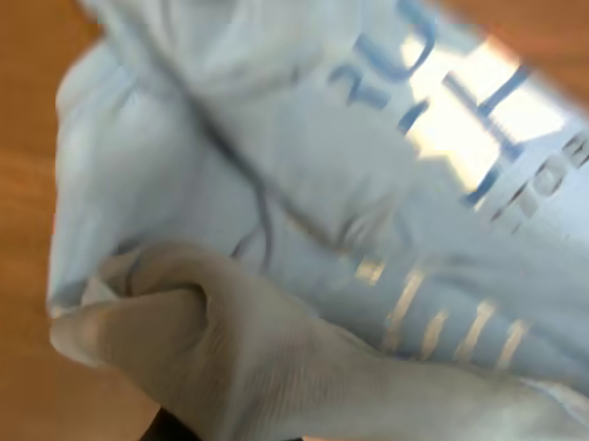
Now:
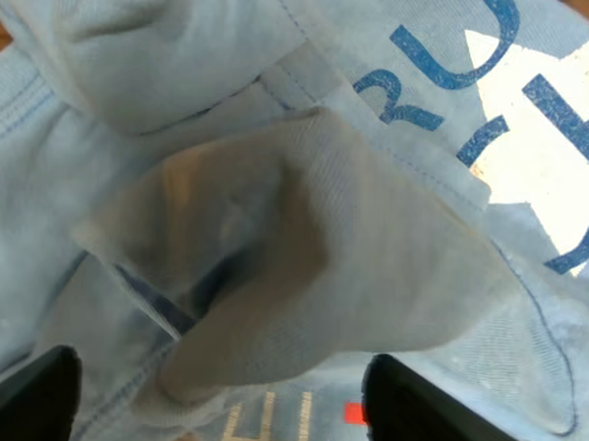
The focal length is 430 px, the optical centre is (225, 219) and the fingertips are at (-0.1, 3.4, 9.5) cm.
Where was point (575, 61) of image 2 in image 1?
[473, 60]
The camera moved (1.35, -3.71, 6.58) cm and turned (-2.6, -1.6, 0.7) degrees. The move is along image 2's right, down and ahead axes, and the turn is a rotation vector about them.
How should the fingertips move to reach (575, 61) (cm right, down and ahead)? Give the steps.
Same point in image 1: (473, 60)
Lens distortion: small
With the camera's turn undone = (473, 60) rotated by (2.6, 1.6, -0.7) degrees = (492, 31)
Disparity in x = 492 - 575 = -83 px
Pixels from centre = 492 - 225 = 267 px
Depth = (focal length × move right - pixels from centre × move ahead) / disparity = (430 × 1.35 - 267 × 6.58) / (-83) = (580.5 - 1756.86) / (-83) = -1176.36 / (-83) = 14.2 cm
Right of the camera ≈ 11.7 cm
Down from the camera ≈ -5.3 cm
Offset = (right, down, depth) - fingertips = (11.7, -5.3, 14.2) - (-0.1, 3.4, 9.5) = (11.8, -8.7, 4.7) cm
Between the fingers? no
